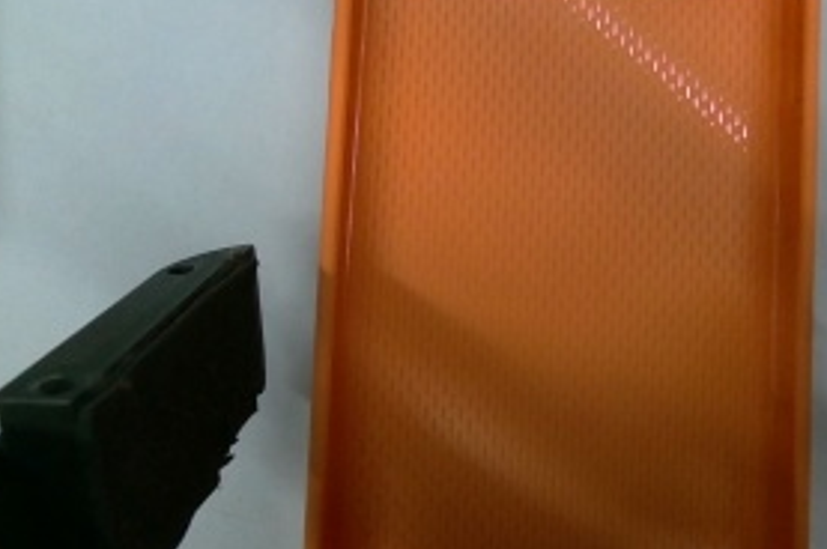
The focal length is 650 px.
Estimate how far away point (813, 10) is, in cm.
10.4
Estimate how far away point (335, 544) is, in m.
0.102
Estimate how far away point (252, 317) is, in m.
0.080
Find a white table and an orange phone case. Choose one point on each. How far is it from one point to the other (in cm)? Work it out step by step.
White table: at (126, 58), depth ≈ 10.7 cm
Orange phone case: at (568, 237), depth ≈ 10.4 cm
Offset in the image plane ≈ 7.9 cm
Depth offset = 10.7 - 10.4 = 0.3 cm
Straight-line distance = √(offset in the image plane² + depth offset²) = √(7.9² + 0.3²) = 7.9 cm
